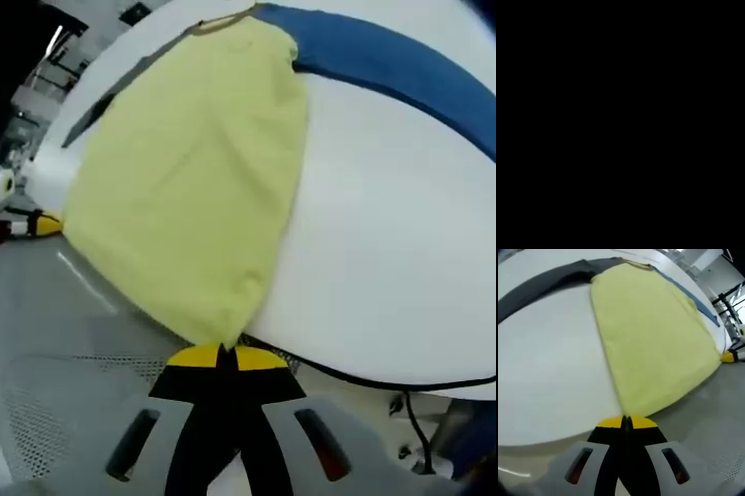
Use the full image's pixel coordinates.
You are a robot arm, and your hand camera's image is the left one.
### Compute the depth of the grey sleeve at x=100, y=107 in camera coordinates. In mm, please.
around 300 millimeters

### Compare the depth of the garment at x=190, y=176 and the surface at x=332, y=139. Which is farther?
the garment at x=190, y=176

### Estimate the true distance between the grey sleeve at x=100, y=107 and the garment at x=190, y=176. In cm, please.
around 36.9 centimeters

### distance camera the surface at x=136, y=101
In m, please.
around 0.235 meters

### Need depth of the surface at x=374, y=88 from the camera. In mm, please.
around 109 millimeters

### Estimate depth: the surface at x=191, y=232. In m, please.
around 0.148 meters

